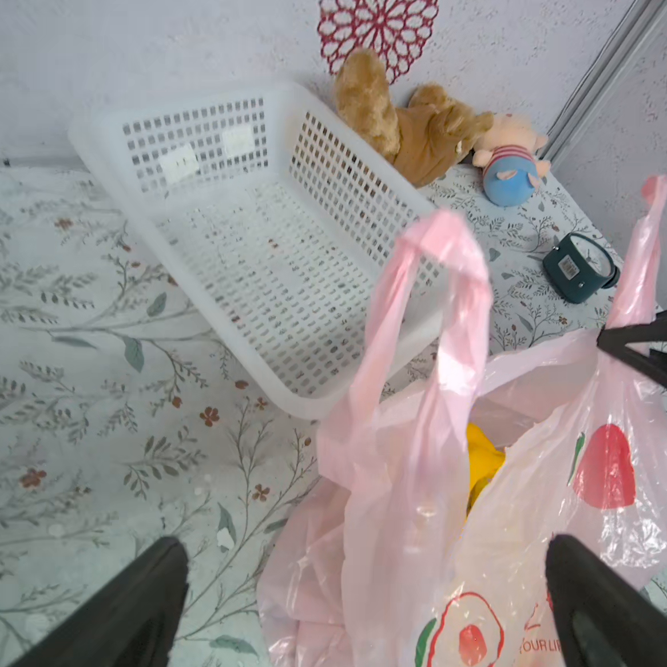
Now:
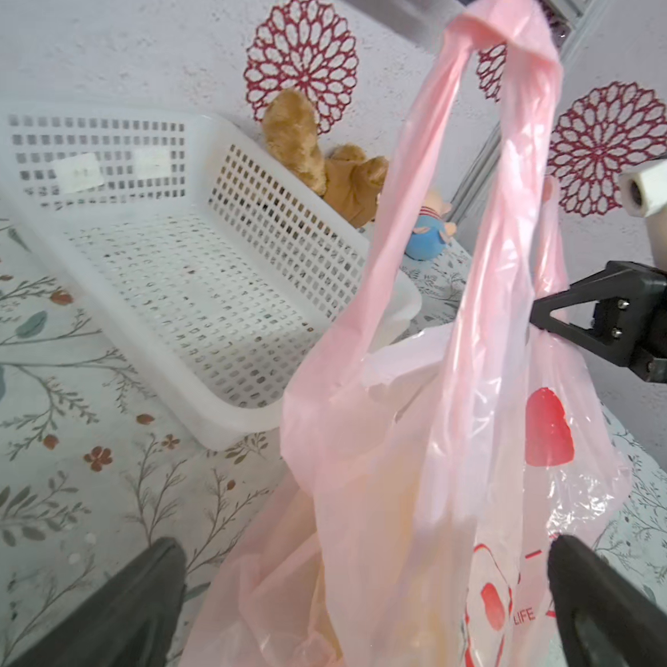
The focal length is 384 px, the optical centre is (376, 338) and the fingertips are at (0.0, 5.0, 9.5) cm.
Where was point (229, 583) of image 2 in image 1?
[300, 526]
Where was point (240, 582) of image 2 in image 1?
[308, 528]
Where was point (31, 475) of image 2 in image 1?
[166, 428]
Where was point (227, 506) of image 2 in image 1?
[304, 459]
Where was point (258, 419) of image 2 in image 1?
[320, 408]
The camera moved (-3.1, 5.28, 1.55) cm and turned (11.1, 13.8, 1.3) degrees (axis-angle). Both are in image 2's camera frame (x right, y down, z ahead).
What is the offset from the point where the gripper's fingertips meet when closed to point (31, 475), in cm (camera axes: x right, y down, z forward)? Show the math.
In image 1: (166, 428)
Lens distortion: small
Corrected for the turn = (166, 428) rotated by (-11.1, -13.8, -1.3) degrees = (3, 547)
Parallax in y = 547 − 475 = 72 px
Pixels from centre = 547 − 338 = 209 px
Depth = (focal length × move down − pixels from centre × move ahead) ÷ parallax = (384 × 5.28 − 209 × 1.55) ÷ 72 = (2027.52 − 323.95) ÷ 72 = 1703.57 ÷ 72 = 23.7 cm
Right of the camera ≈ -21.3 cm
Down from the camera ≈ 8.0 cm
Offset = (right, down, depth) − fingertips = (-21.3, 8.0, 23.7) − (0.0, 5.0, 9.5) = (-21.3, 3.0, 14.2) cm
Would the fingertips close on that exact spot? no
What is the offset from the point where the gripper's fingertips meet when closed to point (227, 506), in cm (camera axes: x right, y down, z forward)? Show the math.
In image 1: (304, 459)
Lens distortion: small
Corrected for the turn = (304, 459) rotated by (-11.1, -13.8, -1.3) degrees = (194, 565)
Parallax in y = 565 − 506 = 59 px
Pixels from centre = 565 − 338 = 227 px
Depth = (focal length × move down − pixels from centre × move ahead) ÷ parallax = (384 × 5.28 − 227 × 1.55) ÷ 59 = (2027.52 − 351.85) ÷ 59 = 1675.67 ÷ 59 = 28.4 cm
Right of the camera ≈ -11.0 cm
Down from the camera ≈ 11.7 cm
Offset = (right, down, depth) − fingertips = (-11.0, 11.7, 28.4) − (0.0, 5.0, 9.5) = (-11.0, 6.7, 18.9) cm
Would the fingertips close on that exact spot? no
